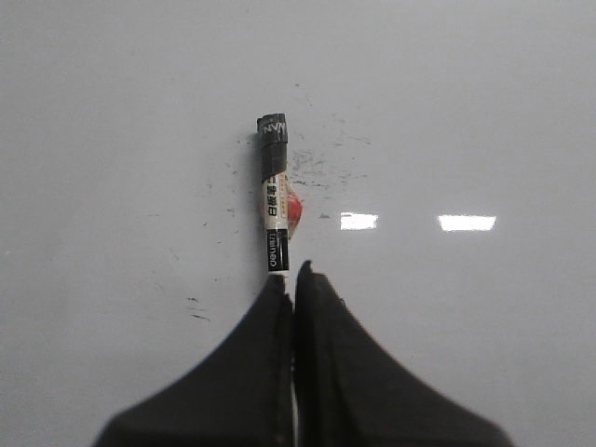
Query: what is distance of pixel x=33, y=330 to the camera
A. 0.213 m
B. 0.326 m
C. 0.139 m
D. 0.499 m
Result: B
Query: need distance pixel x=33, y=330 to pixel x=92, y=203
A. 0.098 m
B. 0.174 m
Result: A
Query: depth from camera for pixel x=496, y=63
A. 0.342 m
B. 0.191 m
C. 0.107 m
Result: A
